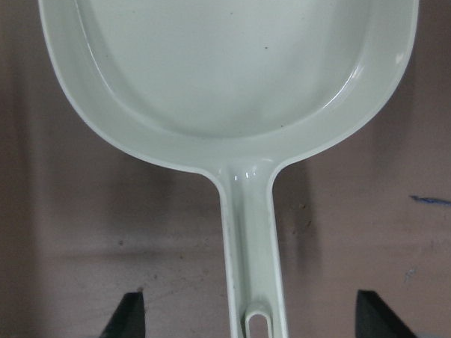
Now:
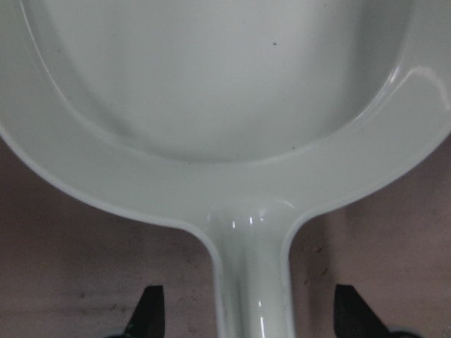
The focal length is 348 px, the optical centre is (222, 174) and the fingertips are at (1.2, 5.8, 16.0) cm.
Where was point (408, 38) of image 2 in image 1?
[365, 42]
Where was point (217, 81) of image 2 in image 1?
[223, 77]
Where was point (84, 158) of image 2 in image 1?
[127, 132]
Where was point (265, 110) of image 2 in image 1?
[260, 98]
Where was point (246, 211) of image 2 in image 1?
[244, 168]
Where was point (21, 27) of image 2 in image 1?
[79, 37]
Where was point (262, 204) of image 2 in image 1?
[254, 163]
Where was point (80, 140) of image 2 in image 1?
[123, 120]
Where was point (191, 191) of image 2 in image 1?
[205, 155]
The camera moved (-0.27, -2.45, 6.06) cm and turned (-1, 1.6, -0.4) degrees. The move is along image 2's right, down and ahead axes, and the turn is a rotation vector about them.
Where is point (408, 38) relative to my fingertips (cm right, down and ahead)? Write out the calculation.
Match in image 1: (365, 42)
Lens distortion: small
With the camera's turn undone = (365, 42) rotated by (1, -1.6, 0.4) degrees = (356, 37)
Disparity in x = 356 - 408 = -52 px
Pixels from centre = 356 - 222 = 134 px
Depth = (focal length × move right - pixels from centre × move ahead) / disparity = (348 × (-0.27) - 134 × 6.06) / (-52) = (-93.96 - 812.04) / (-52) = -906 / (-52) = 17.4 cm
Right of the camera = (x - centre x) × depth / focal length = (408 - 222) × 17.4 / 348 = 9.3 cm
Down from the camera = (y - centre y) × depth / focal length = (38 - 174) × 17.4 / 348 = -6.8 cm
From the fingertips = (right, down, depth) - fingertips = (9.3, -6.8, 17.4) - (1.2, 5.8, 16.0) = (8.1, -12.6, 1.4) cm
Between the fingers? no
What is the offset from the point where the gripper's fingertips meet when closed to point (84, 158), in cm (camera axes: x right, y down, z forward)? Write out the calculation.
Match in image 1: (127, 132)
Lens distortion: small
With the camera's turn undone = (127, 132) rotated by (1, -1.6, 0.4) degrees = (117, 125)
Disparity in x = 117 - 84 = 33 px
Pixels from centre = 117 - 222 = -105 px
Depth = (focal length × move right - pixels from centre × move ahead) / disparity = (348 × (-0.27) - (-105) × 6.06) / 33 = (-93.96 - (-636.3)) / 33 = 542.34 / 33 = 16.4 cm
Right of the camera = (x - centre x) × depth / focal length = (84 - 222) × 16.4 / 348 = -6.5 cm
Down from the camera = (y - centre y) × depth / focal length = (158 - 174) × 16.4 / 348 = -0.8 cm
From the fingertips = (right, down, depth) - fingertips = (-6.5, -0.8, 16.4) - (1.2, 5.8, 16.0) = (-7.7, -6.6, 0.4) cm
Between the fingers? no
